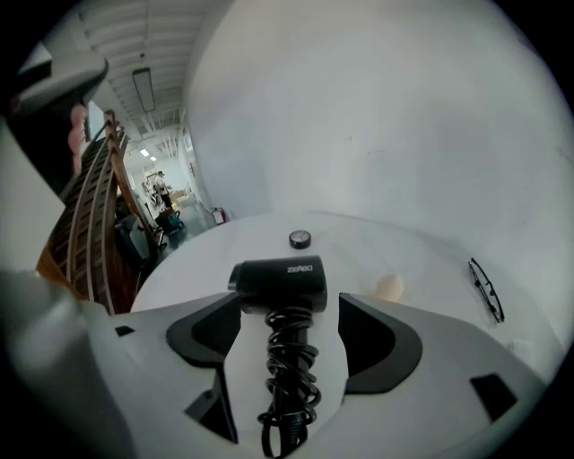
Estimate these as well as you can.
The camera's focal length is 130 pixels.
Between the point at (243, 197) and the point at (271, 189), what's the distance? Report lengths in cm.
About 39.9 cm
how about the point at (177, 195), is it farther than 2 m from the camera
Yes
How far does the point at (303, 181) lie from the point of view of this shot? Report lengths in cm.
About 51.4 cm
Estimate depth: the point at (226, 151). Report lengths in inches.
About 35.5 in
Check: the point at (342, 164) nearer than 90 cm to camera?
Yes
